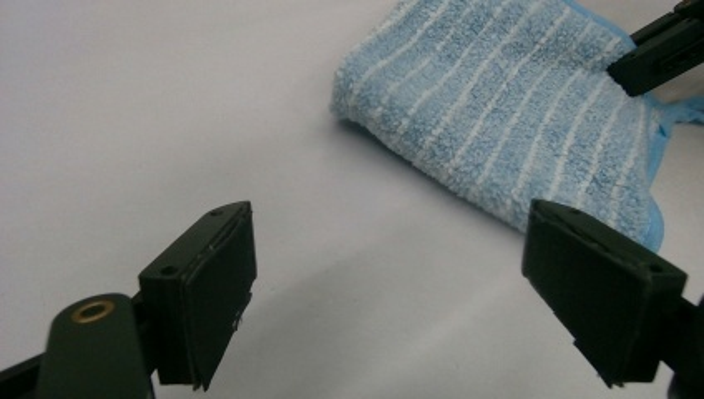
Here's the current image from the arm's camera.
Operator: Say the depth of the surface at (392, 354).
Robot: About 5.1 in from the camera.
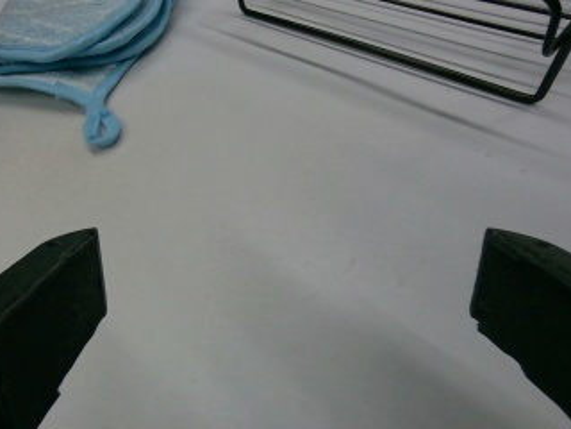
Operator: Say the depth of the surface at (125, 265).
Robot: About 6.3 in from the camera.
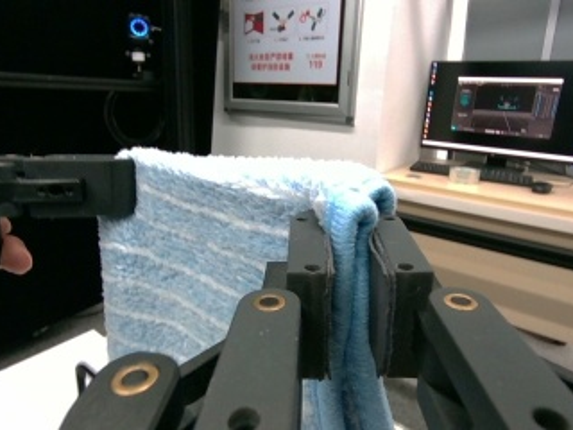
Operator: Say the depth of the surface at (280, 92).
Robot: About 60.9 in from the camera.
